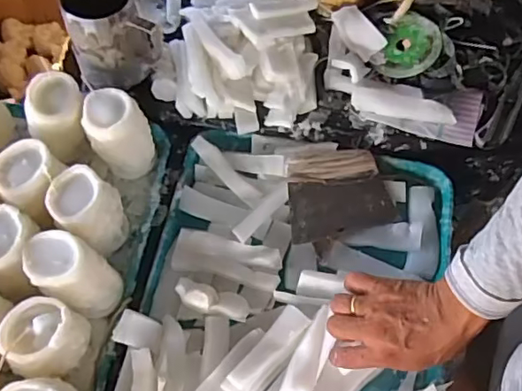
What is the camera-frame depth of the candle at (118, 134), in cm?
66.2
